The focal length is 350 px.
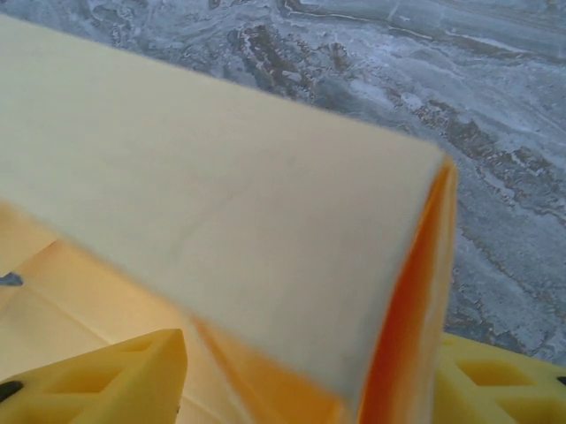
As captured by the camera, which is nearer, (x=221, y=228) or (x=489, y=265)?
(x=221, y=228)

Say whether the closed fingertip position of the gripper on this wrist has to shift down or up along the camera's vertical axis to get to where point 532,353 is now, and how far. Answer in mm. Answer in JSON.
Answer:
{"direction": "down", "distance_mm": 44}

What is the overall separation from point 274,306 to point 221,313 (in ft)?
0.048

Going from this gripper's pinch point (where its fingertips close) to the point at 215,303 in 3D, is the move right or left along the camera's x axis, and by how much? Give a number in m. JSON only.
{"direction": "left", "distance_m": 0.020}

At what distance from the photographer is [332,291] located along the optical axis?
0.310 ft

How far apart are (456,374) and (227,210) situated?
3.10 inches

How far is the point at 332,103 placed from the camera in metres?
0.261

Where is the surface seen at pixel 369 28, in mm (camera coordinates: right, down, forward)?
(72, -155, 290)

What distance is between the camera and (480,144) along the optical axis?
0.800ft

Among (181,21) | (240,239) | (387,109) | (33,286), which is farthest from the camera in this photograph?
(181,21)

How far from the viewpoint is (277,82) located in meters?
0.270

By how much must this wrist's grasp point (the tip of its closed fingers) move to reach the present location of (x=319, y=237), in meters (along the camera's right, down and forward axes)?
(0.010, -0.028, 0.013)

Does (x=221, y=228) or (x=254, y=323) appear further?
(x=221, y=228)

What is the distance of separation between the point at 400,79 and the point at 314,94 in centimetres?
6.9

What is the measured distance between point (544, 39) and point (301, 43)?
19.9 cm

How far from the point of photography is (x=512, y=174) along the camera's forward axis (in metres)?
0.235

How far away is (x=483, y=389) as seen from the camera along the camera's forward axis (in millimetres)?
60

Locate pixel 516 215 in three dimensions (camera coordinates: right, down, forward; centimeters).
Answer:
(15.2, 0.2, 22.3)

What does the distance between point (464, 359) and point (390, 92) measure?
0.763ft

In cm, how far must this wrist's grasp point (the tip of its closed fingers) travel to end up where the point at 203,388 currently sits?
10.6

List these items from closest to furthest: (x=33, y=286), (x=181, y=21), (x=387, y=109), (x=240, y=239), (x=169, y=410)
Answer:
(x=169, y=410) < (x=240, y=239) < (x=33, y=286) < (x=387, y=109) < (x=181, y=21)

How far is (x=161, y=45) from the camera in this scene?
11.34 inches

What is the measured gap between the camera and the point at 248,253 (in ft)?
0.343

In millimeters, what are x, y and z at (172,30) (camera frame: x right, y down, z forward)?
(-96, -157, 294)

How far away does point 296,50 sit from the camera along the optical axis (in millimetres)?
282

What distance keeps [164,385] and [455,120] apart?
10.03 inches
